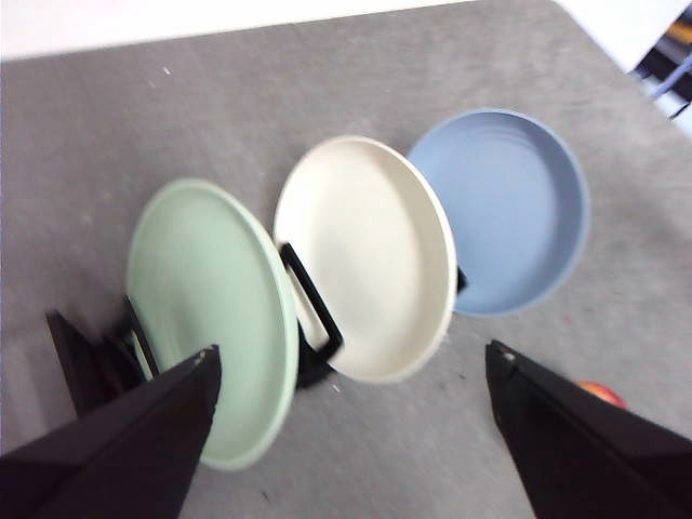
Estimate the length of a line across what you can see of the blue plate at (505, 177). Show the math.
Real size: about 18.8 cm
Edge pixels: (478, 111), (537, 300)
Size in the image = sqrt((537 - 478)^2 + (300 - 111)^2) = 198 px
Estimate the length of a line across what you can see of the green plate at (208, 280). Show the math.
Real size: about 19.7 cm
Edge pixels: (165, 187), (273, 438)
Size in the image = sqrt((273 - 165)^2 + (438 - 187)^2) = 273 px
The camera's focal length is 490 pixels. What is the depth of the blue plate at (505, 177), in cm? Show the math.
Distance = focal length * real size / size in the image = 490 * 18.8 / 198 = 46.5 cm
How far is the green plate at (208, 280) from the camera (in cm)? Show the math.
Distance = focal length * real size / size in the image = 490 * 19.7 / 273 = 35.4 cm
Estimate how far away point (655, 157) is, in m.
0.758
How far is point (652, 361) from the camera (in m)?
0.567
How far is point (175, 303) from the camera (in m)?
0.400
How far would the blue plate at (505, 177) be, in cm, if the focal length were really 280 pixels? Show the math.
Distance = focal length * real size / size in the image = 280 * 18.8 / 198 = 26.6 cm
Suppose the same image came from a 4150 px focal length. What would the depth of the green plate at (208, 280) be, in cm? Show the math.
Distance = focal length * real size / size in the image = 4150 * 19.7 / 273 = 299.5 cm
